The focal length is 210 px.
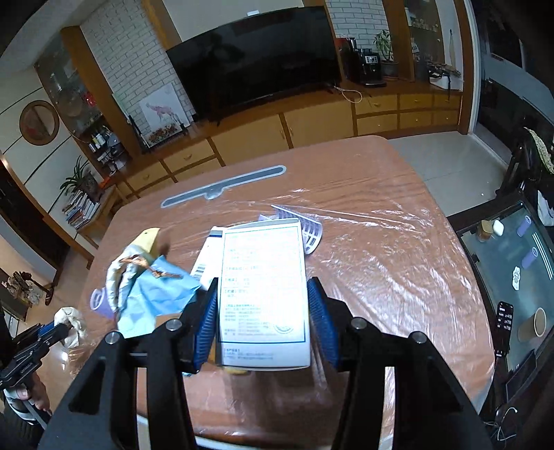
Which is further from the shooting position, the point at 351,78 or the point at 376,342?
the point at 351,78

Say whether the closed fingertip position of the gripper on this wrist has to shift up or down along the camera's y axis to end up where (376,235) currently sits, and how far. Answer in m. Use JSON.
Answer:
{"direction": "up", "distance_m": 0.035}

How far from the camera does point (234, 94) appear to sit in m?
1.38

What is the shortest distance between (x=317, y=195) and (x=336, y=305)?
0.23 meters

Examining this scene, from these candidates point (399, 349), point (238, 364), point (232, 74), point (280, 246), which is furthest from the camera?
point (232, 74)

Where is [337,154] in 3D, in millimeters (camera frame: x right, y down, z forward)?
(124, -142, 347)

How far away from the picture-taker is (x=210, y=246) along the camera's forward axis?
27.7cm

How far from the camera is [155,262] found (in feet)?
0.74

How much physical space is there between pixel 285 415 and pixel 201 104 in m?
1.80

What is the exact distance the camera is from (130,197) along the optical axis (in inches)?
68.41

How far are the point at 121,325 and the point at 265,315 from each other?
0.749 feet

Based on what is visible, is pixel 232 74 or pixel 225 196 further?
pixel 232 74

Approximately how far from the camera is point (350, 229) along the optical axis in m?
0.25

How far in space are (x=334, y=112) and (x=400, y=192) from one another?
145.0 cm

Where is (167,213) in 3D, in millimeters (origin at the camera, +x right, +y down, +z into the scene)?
(-199, -40, 389)

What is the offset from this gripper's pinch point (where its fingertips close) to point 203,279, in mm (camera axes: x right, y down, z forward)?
(-78, 19, 116)

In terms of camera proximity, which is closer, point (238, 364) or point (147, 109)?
point (238, 364)

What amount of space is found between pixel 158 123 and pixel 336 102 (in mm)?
1596

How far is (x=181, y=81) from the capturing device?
1207 mm

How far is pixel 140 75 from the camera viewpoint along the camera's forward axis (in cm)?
130.5

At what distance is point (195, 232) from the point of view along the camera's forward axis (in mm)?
327

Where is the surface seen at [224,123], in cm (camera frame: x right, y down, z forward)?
(-33.8, -86.0, 148.7)

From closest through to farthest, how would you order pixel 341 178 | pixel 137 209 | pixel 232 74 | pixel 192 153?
pixel 341 178 → pixel 137 209 → pixel 232 74 → pixel 192 153

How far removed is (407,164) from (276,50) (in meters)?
1.49

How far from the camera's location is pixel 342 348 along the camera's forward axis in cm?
6.5

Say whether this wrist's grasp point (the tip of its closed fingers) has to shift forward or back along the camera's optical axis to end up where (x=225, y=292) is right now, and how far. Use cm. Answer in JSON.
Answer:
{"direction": "back", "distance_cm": 2.5}

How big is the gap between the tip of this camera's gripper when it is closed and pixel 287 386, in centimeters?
11.5
